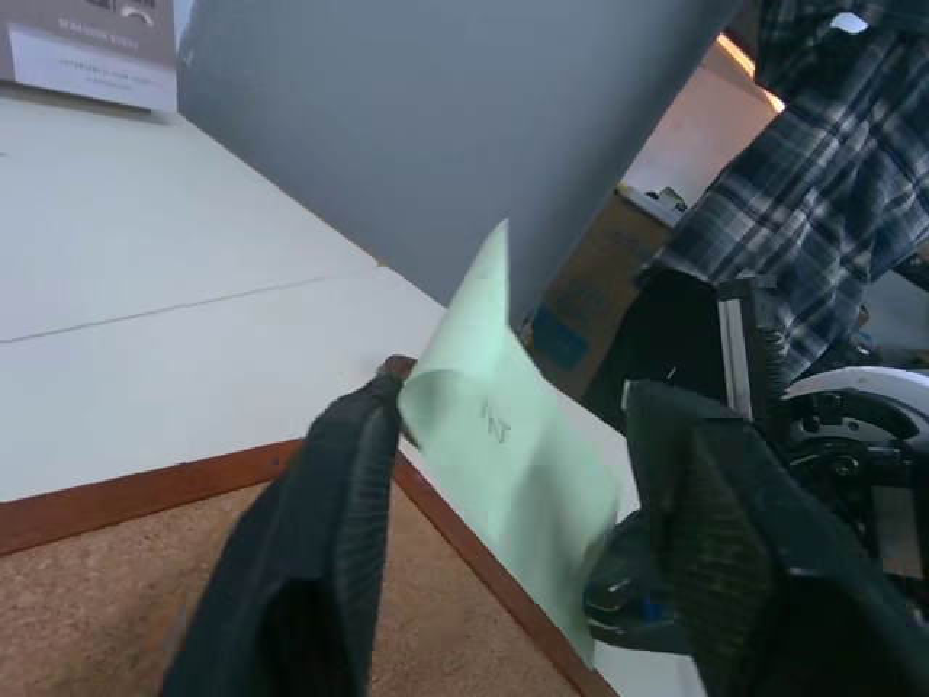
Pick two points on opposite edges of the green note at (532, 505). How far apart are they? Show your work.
Real size ≈ 7.5 cm
Opposite edges: (447, 308), (594, 648)
Size in the image = √((594 − 447)² + (648 − 308)²) = 370 px
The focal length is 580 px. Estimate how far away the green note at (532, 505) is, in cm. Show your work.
Distance = focal length × real size ÷ size in the image = 580 × 7.5 ÷ 370 = 11.8 cm
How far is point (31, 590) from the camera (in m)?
0.16
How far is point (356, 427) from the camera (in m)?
0.08
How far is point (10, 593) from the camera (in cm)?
16.0
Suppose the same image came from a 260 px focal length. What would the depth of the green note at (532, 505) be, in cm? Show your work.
Distance = focal length × real size ÷ size in the image = 260 × 7.5 ÷ 370 = 5.3 cm
